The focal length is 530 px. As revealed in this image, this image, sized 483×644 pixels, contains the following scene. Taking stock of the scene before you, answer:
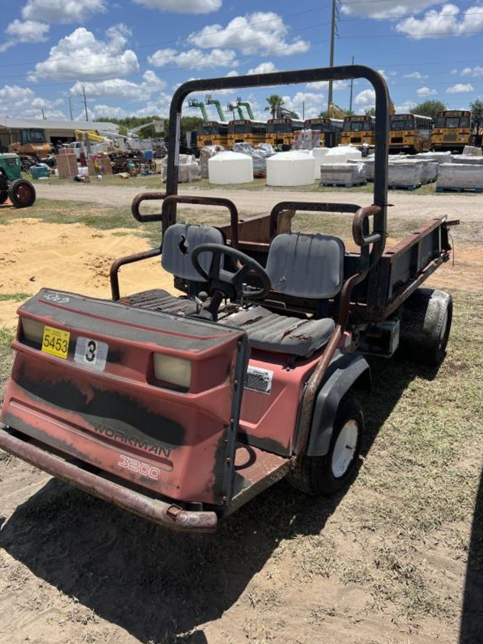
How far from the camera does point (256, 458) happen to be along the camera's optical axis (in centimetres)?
249

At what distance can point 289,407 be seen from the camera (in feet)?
8.39

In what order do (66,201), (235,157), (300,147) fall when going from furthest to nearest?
(300,147) > (235,157) > (66,201)

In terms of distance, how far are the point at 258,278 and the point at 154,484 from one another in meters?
1.28

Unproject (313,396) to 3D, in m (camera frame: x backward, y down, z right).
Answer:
(-2.45, 0.34, 0.33)

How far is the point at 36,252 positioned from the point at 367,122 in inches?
933

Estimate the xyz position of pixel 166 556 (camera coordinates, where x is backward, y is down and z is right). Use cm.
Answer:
(-244, 108, -35)

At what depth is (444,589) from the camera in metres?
2.25

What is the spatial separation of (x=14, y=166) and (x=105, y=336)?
15854mm

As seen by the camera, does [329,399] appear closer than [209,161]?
Yes

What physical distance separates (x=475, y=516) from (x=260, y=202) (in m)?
13.4

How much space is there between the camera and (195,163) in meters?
22.3

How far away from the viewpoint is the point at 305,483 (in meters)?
2.60

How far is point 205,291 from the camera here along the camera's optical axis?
3911mm

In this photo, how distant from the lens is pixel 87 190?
21080 mm

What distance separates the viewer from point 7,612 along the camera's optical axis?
217cm

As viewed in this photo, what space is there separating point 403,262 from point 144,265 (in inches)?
200

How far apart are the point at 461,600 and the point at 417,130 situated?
2850cm

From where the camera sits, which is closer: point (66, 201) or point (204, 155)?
point (66, 201)

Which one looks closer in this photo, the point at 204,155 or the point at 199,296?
the point at 199,296

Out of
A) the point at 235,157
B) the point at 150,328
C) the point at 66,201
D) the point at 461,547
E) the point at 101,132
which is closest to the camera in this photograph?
the point at 150,328

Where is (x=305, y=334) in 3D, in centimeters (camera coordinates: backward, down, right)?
(-274, 6, 33)

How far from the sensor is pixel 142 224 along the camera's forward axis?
1207 centimetres
